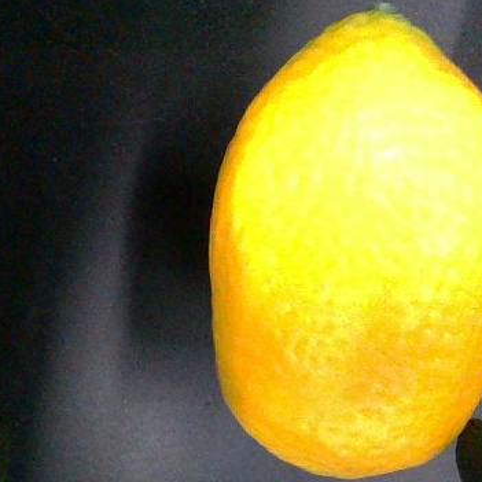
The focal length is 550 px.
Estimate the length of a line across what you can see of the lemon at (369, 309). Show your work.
Physical size ≈ 7.7 cm
Endpoints: (369, 11), (369, 475)
Size in the image = 475 - 11 = 464 px
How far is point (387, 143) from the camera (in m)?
0.078
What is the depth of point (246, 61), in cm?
13.4
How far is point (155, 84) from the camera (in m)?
0.140
